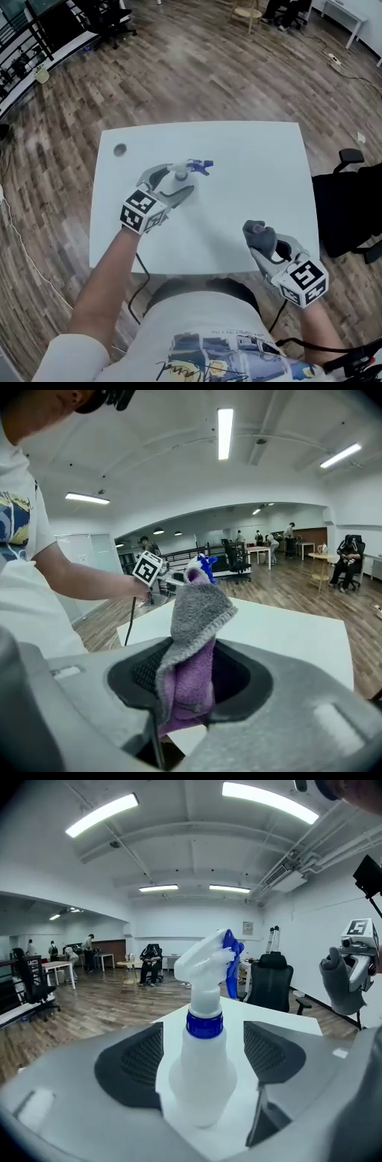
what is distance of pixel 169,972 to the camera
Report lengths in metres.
4.56 meters
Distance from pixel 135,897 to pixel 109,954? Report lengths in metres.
2.76 meters
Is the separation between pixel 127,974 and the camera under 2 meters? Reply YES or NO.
NO
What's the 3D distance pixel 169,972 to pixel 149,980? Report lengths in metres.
1.31 meters
